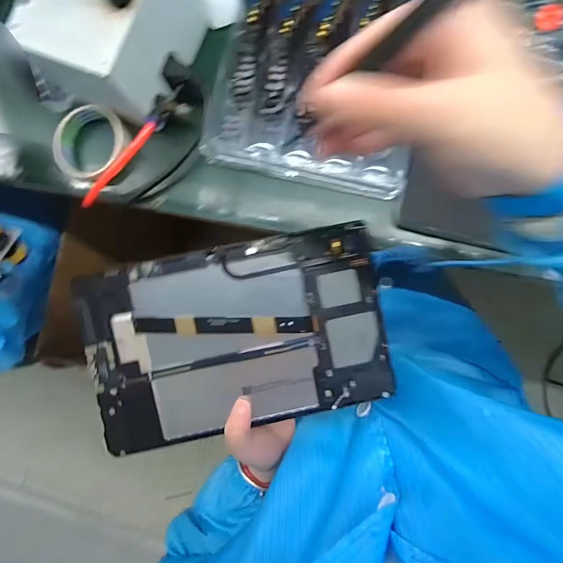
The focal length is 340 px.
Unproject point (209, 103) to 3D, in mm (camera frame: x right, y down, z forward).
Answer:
(-80, -197, 379)

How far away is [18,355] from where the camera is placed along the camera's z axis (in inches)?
18.12

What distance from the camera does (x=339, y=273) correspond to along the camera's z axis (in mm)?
281

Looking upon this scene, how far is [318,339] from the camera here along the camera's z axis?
11.10 inches

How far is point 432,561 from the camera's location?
18.6 cm

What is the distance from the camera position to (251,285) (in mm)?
277

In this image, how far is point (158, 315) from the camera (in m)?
0.27

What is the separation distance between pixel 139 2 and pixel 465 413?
0.45 metres

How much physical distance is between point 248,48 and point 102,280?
0.971ft

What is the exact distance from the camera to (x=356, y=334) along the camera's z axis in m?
0.28

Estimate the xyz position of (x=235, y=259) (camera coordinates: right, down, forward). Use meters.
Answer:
(-0.037, -0.018, 0.275)

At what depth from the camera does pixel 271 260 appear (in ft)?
0.91

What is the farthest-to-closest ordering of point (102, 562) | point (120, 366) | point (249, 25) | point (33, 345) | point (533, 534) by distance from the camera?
point (102, 562), point (33, 345), point (249, 25), point (120, 366), point (533, 534)

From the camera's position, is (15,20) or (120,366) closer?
(120,366)

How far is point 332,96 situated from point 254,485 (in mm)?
323

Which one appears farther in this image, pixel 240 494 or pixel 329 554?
pixel 240 494

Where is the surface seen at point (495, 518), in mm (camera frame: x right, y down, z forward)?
(126, 139, 201)

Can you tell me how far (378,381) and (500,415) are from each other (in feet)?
0.29

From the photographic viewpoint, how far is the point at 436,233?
349mm

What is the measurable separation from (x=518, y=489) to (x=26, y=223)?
703mm

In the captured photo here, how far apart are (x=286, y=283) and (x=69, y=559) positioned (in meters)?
0.81

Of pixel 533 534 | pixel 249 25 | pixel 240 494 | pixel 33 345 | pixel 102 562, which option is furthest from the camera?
pixel 102 562

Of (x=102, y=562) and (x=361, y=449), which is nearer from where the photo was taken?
(x=361, y=449)
